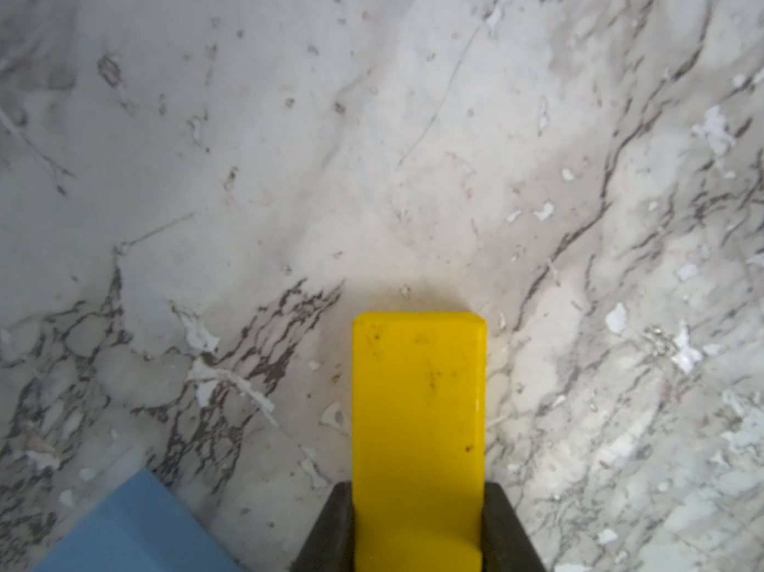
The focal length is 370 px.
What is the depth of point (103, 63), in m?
0.093
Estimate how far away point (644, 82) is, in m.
0.091
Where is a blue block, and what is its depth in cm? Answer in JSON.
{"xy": [138, 561], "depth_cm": 8.6}
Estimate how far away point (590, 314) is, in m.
0.097
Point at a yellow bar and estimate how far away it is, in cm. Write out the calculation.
Position in the image: (417, 354)
Edges: (353, 462), (483, 463)
Size in the image = √((483 − 353)² + (463 − 462)²) = 130 px
Physical size ≈ 2.7 cm
Depth = focal length × physical size / size in the image = 370 × 2.7 / 130 = 7.7 cm
